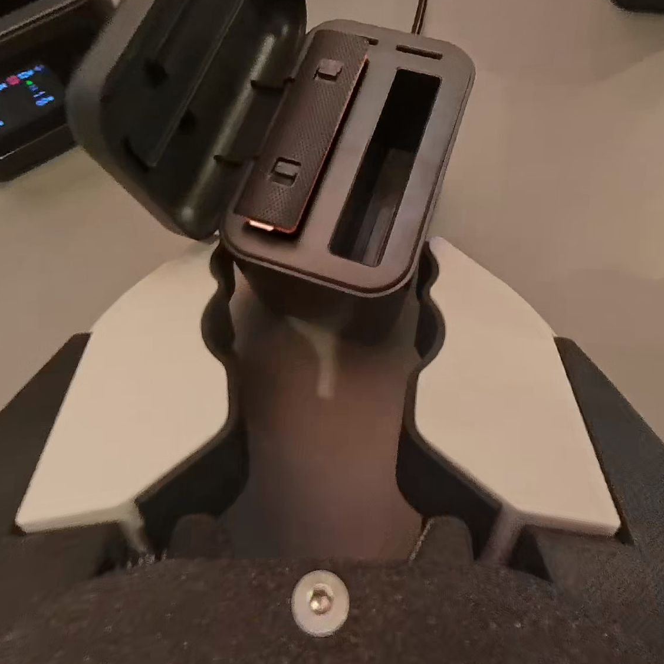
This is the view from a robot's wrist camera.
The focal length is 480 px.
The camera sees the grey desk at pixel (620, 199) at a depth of 6.2 inches.
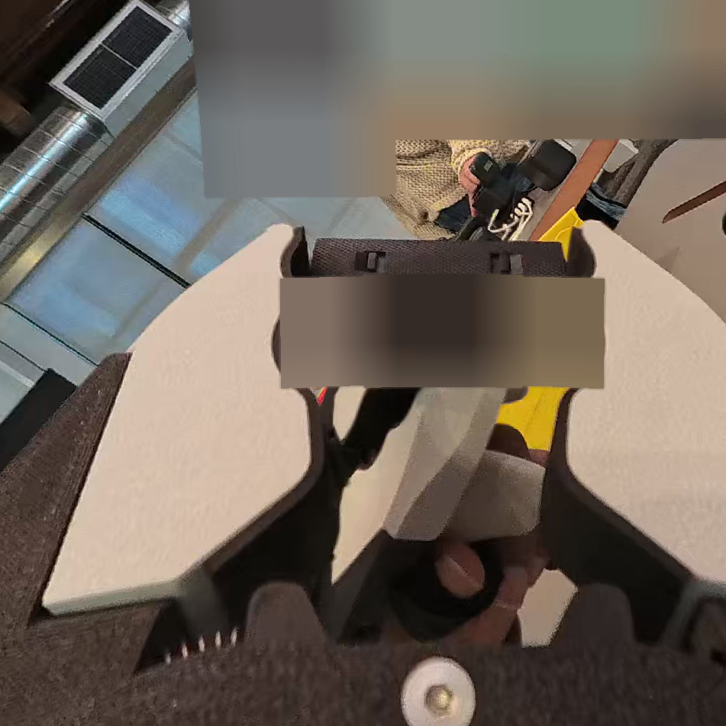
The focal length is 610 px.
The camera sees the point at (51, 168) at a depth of 132.6 inches.
